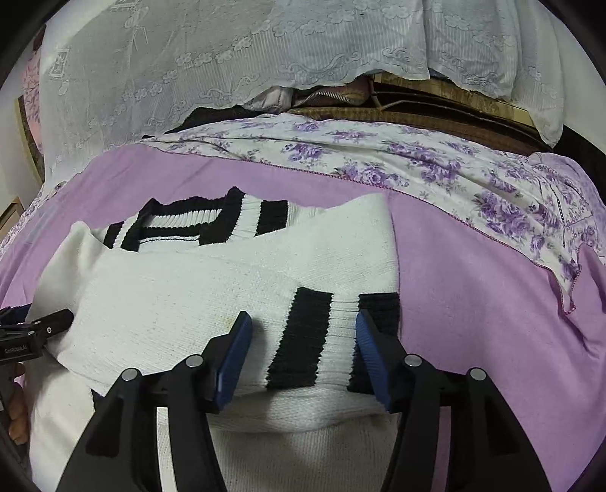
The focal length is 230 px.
The estimated depth of the spot at pixel x=173, y=361 from the camera is 103 mm.
The z-distance from the camera to the spot at pixel x=229, y=301 is 130 mm.
Of the spot at pixel x=125, y=242 and the spot at pixel x=337, y=76, the camera is closer to the spot at pixel x=125, y=242.
The camera sees the spot at pixel x=208, y=129 at a depth of 405 mm.
Measured from the camera, the spot at pixel x=476, y=249 is 156 mm away.
